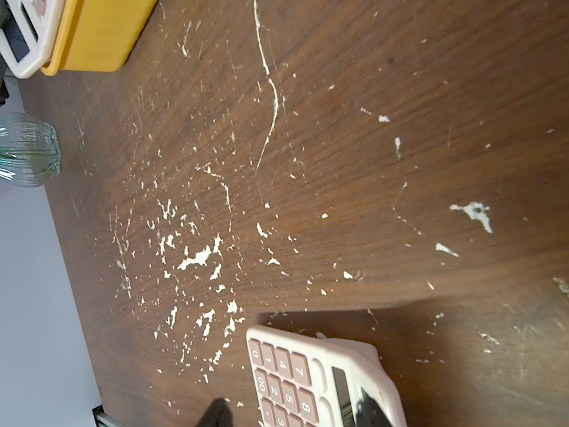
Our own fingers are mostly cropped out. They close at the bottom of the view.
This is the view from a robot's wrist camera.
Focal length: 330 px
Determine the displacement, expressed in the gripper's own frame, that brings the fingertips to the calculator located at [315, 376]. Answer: right 1.4 centimetres, down 6.4 centimetres, forward 7.3 centimetres
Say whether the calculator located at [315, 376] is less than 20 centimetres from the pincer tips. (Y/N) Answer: Y
